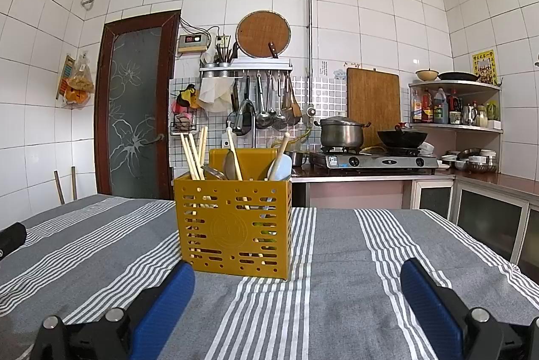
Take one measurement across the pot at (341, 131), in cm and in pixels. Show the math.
Physical size ~ 16.0 cm
Edge pixels: (341, 146), (342, 116)
Size in the image = sqrt((342 - 341)**2 + (146 - 116)**2) = 30 px
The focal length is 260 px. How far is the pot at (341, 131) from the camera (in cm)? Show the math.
Distance from the camera = focal length * physical size / size in the image = 260 * 16.0 / 30 = 138.7 cm
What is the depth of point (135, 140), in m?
1.519
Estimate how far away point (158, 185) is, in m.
1.591
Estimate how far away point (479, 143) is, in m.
1.621
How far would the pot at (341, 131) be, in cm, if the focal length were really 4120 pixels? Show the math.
Distance from the camera = focal length * physical size / size in the image = 4120 * 16.0 / 30 = 2197.3 cm
